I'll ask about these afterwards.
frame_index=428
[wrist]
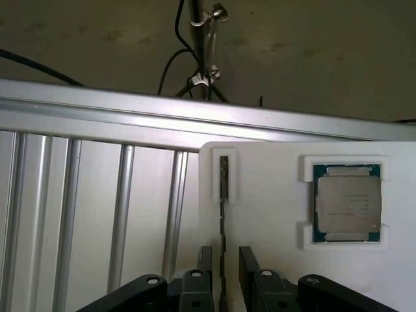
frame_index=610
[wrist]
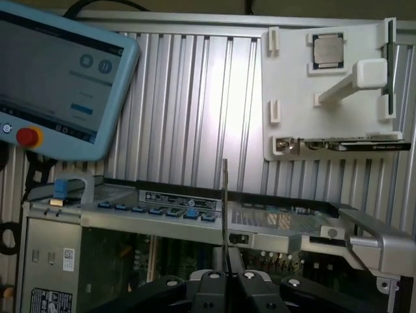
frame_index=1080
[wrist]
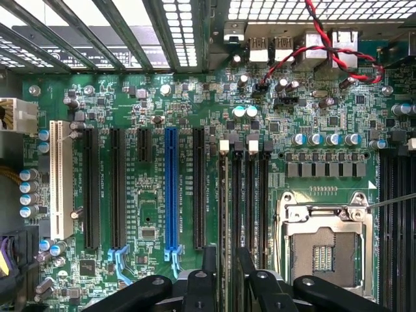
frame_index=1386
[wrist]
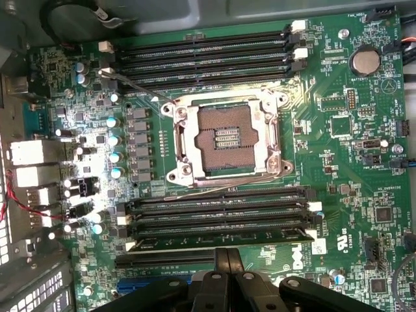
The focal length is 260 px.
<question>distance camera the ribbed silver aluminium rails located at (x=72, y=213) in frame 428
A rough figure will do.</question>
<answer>That's 189 mm.</answer>
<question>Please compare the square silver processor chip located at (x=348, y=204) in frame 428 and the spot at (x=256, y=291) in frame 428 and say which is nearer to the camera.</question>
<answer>Pretty sure it's the spot at (x=256, y=291) in frame 428.</answer>
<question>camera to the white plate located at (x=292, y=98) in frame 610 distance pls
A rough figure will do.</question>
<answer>It's roughly 408 mm from the lens.</answer>
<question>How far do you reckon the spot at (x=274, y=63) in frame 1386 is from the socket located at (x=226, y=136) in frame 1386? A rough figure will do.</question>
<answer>The distance is about 70 mm.</answer>
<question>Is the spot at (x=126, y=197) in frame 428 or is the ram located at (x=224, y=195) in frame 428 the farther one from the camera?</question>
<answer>I think the spot at (x=126, y=197) in frame 428.</answer>
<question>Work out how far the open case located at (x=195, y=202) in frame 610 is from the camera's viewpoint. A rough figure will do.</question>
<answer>Roughly 420 mm.</answer>
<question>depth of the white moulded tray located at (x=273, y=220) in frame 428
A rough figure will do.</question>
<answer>About 180 mm from the camera.</answer>
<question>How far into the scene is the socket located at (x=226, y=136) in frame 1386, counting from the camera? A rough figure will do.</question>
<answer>That's 208 mm.</answer>
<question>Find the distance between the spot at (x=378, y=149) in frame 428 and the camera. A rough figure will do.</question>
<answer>Around 180 mm.</answer>
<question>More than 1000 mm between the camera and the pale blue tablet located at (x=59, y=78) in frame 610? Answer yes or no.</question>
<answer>No</answer>
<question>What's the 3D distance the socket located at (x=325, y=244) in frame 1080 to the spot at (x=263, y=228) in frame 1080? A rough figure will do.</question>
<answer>Close to 49 mm.</answer>
